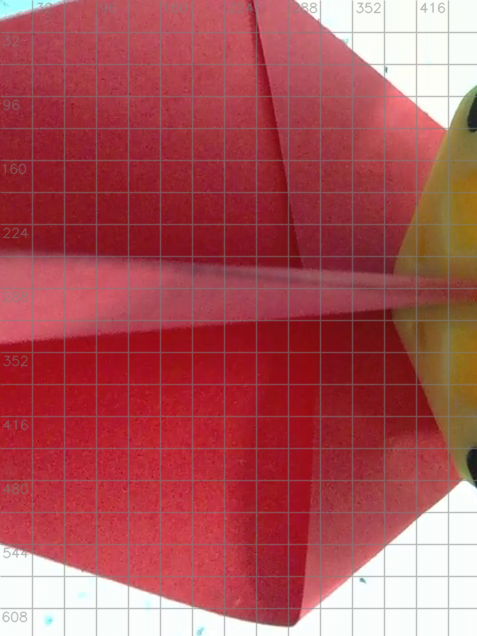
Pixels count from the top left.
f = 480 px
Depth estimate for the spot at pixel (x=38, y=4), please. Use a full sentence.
Along the camera's viewing axis, the spot at pixel (x=38, y=4) is 3.1 in out.
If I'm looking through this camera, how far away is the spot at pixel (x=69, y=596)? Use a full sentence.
From where the picture was taken, the spot at pixel (x=69, y=596) is about 3.3 in away.
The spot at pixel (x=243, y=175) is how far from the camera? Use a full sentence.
The distance between the lens and the spot at pixel (x=243, y=175) is 3.1 in.
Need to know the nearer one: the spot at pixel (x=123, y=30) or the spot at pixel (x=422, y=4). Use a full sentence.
Of the spot at pixel (x=123, y=30) and the spot at pixel (x=422, y=4), the lower depth value goes to the spot at pixel (x=123, y=30).
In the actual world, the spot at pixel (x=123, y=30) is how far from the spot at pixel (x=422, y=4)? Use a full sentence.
The spot at pixel (x=422, y=4) lies at a distance from the spot at pixel (x=123, y=30) of about 2.6 in.
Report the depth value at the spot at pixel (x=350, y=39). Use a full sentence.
The spot at pixel (x=350, y=39) appears at a camera distance of 3.7 in.
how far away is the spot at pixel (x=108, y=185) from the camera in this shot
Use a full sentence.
Looking through the camera, the spot at pixel (x=108, y=185) is about 3.0 in away.
